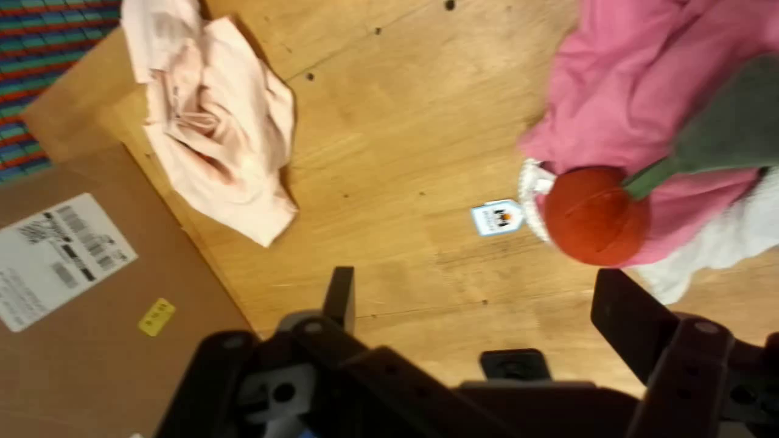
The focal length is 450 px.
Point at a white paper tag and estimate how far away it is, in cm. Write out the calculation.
Location: (496, 217)
Opposite edges: (473, 221), (522, 213)
Size in the image = sqrt((522 - 473)**2 + (221 - 213)**2) = 50 px
Actual size ~ 5.0 cm
Depth = focal length * actual size / size in the image = 450 * 5.0 / 50 = 45.0 cm
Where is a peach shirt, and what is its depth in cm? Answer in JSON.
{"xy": [225, 128], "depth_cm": 47.0}
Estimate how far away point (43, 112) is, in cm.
66.8
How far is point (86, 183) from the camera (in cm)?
56.4
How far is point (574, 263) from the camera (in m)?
0.440
